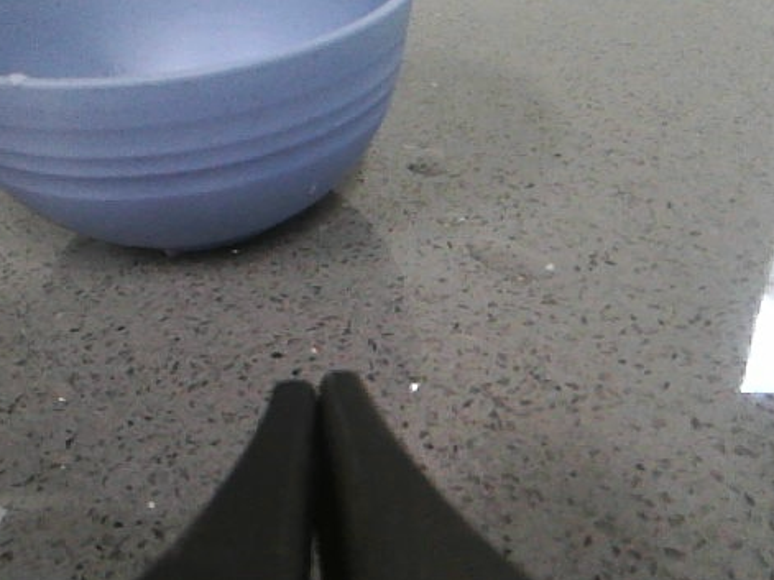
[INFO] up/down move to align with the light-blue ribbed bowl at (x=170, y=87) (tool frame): up by 1.4 in
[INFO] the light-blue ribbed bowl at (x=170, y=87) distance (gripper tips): 3.6 in
